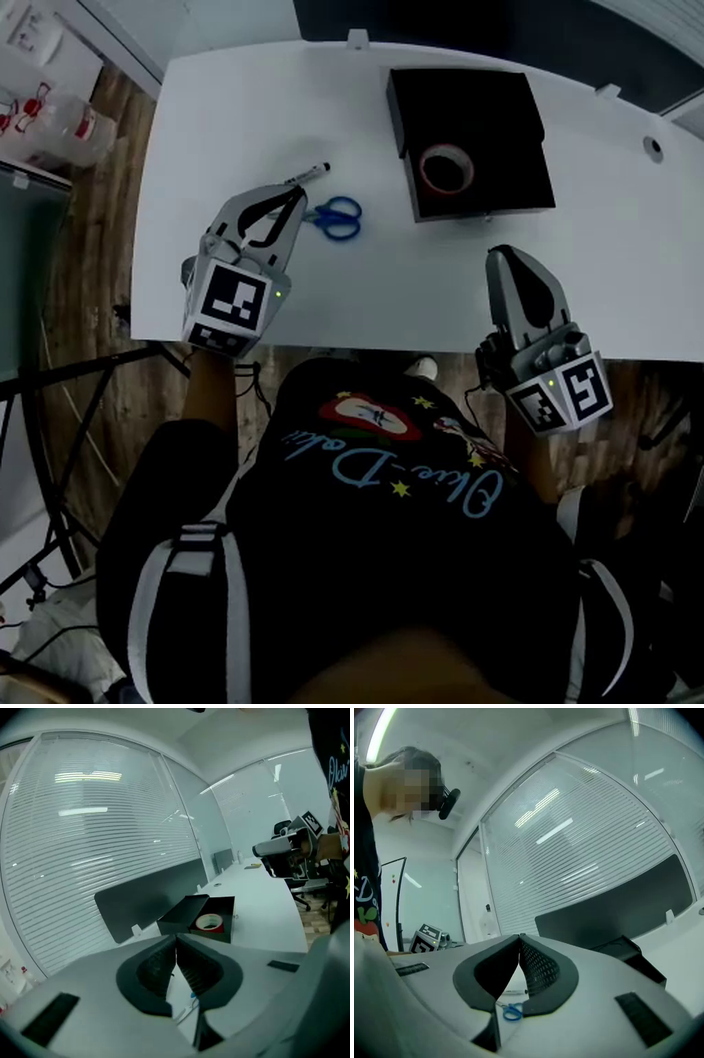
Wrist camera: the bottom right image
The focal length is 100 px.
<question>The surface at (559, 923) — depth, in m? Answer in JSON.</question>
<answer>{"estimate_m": 0.494}</answer>
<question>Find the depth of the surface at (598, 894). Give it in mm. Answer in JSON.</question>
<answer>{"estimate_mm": 407}</answer>
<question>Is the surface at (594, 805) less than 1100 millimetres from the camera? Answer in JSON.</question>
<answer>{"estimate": true}</answer>
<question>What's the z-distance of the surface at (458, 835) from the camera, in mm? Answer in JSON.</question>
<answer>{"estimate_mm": 1647}</answer>
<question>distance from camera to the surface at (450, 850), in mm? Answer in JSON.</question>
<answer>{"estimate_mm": 1745}</answer>
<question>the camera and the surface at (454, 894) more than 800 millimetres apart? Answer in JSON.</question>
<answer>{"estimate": true}</answer>
